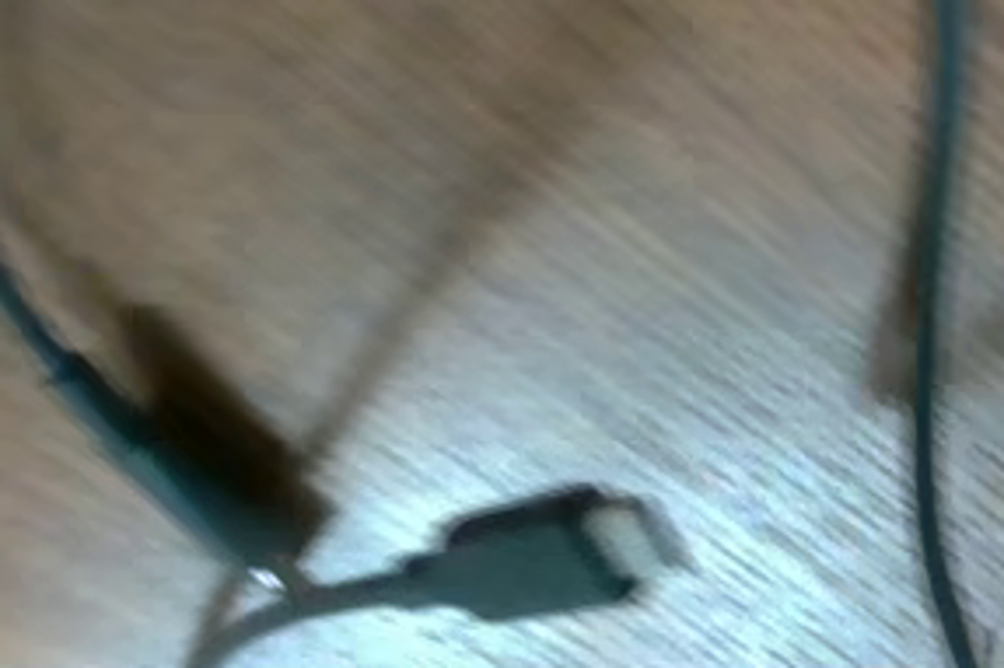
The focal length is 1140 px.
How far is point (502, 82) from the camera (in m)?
0.134
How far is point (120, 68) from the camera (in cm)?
13.5
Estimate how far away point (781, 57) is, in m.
0.131
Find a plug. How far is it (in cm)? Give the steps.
Position in the image: (550, 554)
Opposite edges: (412, 582), (666, 531)
Size in pixels = √((666 − 412)² + (582 − 531)²) = 259 px
Actual size ≈ 3.8 cm
Depth = focal length × actual size / size in pixels = 1140 × 3.8 / 259 = 16.7 cm
